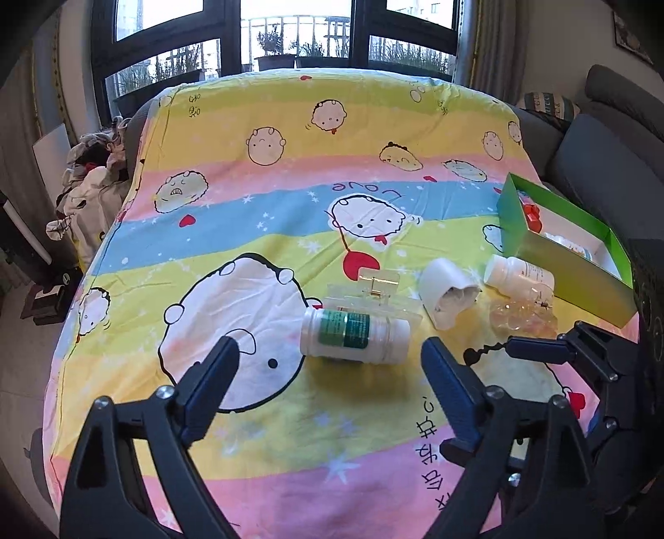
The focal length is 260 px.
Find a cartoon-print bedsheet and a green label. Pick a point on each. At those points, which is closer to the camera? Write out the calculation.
Cartoon-print bedsheet: at (273, 184), depth ≈ 39.3 cm
Green label: at (342, 328), depth ≈ 18.1 cm
Compare the depths: 18.1 < 39.3
Closer: green label
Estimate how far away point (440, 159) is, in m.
0.520
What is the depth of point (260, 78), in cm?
40.9
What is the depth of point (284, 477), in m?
0.128
